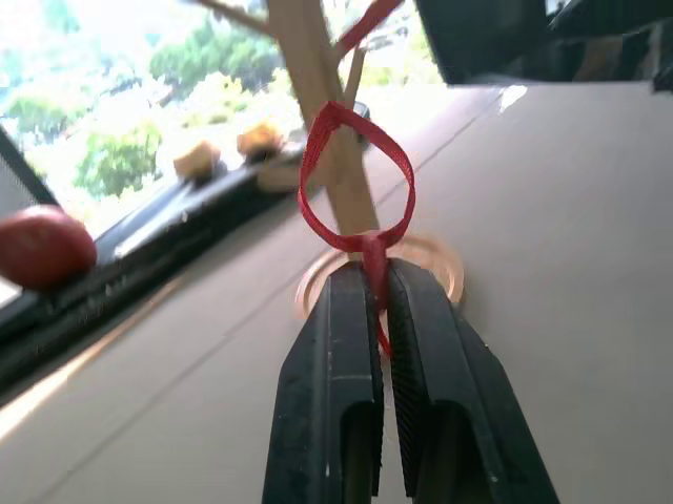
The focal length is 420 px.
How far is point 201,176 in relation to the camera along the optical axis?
0.53 m

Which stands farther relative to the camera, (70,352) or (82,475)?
(70,352)

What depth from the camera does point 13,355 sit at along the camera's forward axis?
370 millimetres

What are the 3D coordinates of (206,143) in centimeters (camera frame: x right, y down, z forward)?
(-17.3, -14.8, 55.3)

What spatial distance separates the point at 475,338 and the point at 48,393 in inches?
14.65

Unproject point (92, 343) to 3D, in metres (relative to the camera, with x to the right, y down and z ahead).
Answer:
(-0.217, 0.080, 0.365)

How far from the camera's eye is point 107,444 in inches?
9.97

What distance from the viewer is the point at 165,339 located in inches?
12.68

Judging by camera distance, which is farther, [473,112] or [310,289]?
[473,112]

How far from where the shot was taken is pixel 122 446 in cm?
24.6

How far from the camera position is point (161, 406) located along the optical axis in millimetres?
261

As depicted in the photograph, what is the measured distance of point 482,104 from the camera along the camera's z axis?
0.54m

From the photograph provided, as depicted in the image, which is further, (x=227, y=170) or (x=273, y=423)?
(x=227, y=170)

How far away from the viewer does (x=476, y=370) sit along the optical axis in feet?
0.21

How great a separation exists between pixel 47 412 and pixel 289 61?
30.4 centimetres

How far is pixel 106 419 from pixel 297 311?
144mm

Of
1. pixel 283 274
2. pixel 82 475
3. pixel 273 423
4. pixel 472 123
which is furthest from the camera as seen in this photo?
pixel 472 123

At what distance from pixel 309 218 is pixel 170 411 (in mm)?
205

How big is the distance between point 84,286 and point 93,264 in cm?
2.5

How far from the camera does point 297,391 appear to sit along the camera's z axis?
2.46 inches

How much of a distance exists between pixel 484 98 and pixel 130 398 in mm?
539

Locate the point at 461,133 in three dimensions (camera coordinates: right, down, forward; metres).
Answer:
(0.147, -0.142, 0.489)

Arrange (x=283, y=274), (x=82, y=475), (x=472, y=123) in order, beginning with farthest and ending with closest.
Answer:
1. (x=472, y=123)
2. (x=283, y=274)
3. (x=82, y=475)
